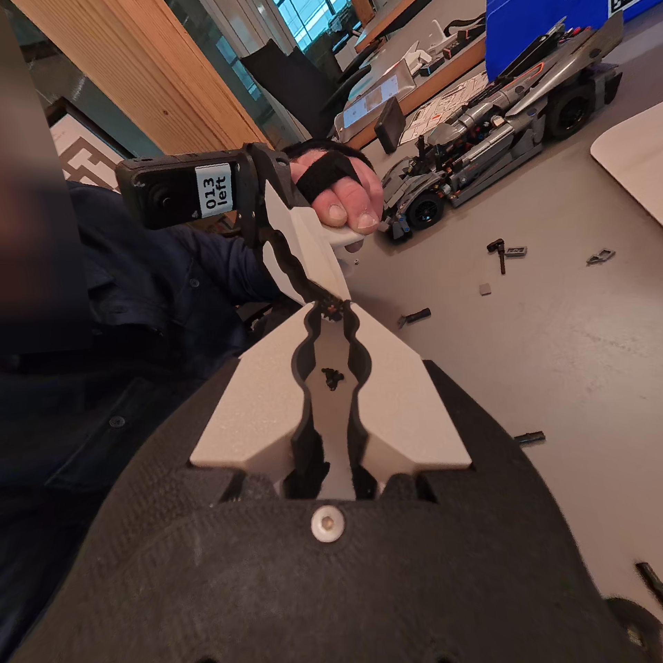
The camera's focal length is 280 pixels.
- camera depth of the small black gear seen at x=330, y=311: 0.161 m.
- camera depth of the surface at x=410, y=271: 0.334 m.
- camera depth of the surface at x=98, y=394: 0.263 m.
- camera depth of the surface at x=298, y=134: 4.022 m.
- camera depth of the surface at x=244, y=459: 0.064 m.
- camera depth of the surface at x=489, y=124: 0.315 m.
